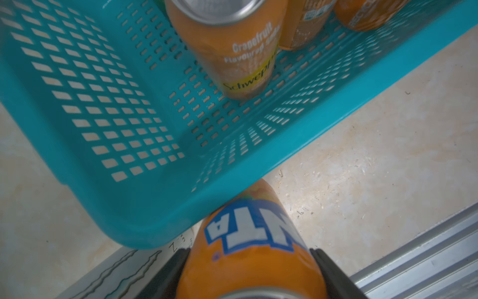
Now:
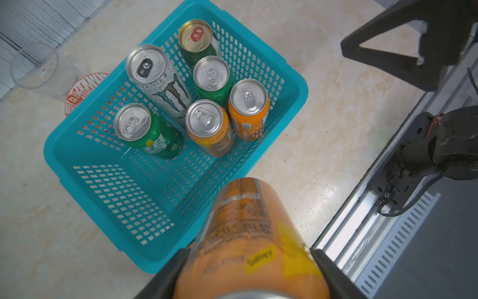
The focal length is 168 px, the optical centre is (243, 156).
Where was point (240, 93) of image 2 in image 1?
out of view
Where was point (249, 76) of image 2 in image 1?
out of view
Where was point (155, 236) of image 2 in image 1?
[147, 169]
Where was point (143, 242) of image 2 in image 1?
[118, 176]
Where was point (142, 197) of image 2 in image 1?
[132, 93]
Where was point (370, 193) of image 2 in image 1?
out of view
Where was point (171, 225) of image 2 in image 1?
[179, 156]
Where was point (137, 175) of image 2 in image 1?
[129, 53]
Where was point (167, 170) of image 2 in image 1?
[182, 58]
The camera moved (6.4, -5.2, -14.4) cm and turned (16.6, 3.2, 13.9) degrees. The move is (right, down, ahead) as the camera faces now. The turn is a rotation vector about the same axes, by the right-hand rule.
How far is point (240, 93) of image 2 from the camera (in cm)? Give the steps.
Same point in image 1: out of view, so can't triangulate
Depth ≈ 24.3 cm
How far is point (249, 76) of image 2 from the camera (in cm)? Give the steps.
Same point in image 1: out of view, so can't triangulate
Depth ≈ 31.8 cm
